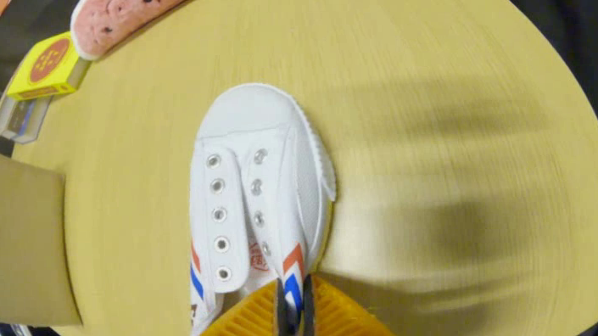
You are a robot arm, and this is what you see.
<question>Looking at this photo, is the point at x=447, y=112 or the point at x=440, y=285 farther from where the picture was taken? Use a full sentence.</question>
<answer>Comparing how far the point at x=447, y=112 and the point at x=440, y=285 are from the camera, the farther is the point at x=447, y=112.</answer>
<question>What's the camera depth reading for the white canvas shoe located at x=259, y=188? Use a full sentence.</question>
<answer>The white canvas shoe located at x=259, y=188 sits 0.151 meters from the camera.</answer>
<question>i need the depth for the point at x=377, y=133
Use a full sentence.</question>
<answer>The point at x=377, y=133 has a depth from the camera of 0.174 meters.</answer>
